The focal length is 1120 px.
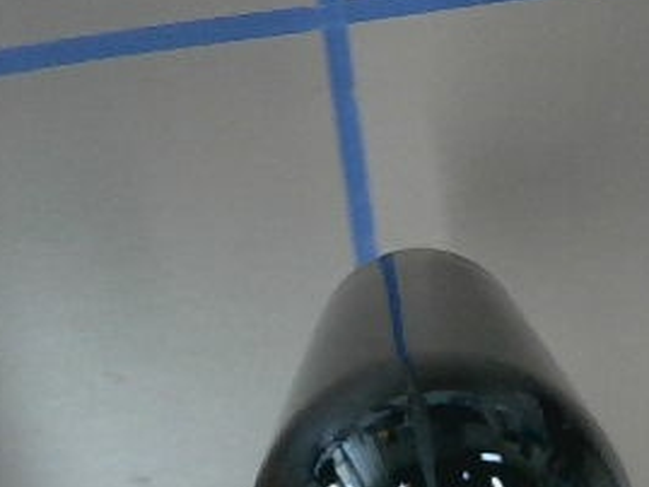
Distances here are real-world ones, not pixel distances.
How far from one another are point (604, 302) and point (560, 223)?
38 mm

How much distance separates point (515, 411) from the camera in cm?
20.2

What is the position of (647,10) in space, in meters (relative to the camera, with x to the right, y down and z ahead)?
(0.128, -0.092, 0.447)

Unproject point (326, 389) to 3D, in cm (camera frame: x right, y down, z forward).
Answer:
(0.0, 2.9, 21.8)

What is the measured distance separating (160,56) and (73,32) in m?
0.036

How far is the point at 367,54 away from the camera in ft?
1.490

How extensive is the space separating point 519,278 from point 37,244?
0.200 meters

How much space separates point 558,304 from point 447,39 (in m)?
0.118

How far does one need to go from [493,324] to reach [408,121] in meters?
0.215

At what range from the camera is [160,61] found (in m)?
0.459

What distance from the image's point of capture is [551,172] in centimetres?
45.7

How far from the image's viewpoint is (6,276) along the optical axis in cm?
47.4

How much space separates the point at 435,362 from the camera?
8.38 inches

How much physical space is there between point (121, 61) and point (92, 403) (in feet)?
0.472

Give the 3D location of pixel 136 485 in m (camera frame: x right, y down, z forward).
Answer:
(-0.081, 0.105, 0.484)

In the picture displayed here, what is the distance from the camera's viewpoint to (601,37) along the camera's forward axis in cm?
44.9

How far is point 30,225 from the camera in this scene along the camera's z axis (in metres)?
0.471

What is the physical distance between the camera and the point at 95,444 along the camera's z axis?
0.483m
